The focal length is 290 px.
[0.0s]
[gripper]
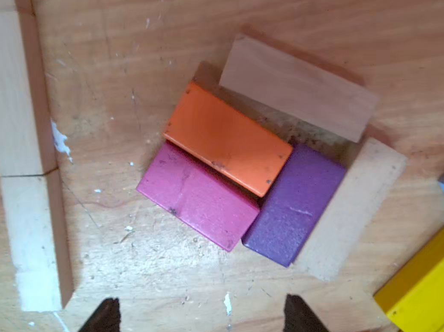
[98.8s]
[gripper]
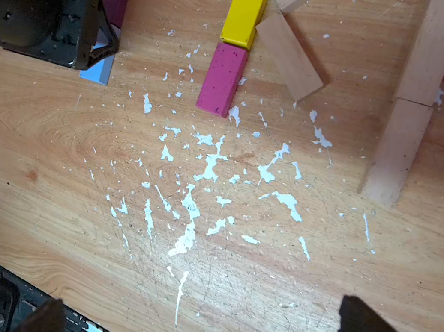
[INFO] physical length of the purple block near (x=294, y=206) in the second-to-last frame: 6.0 centimeters
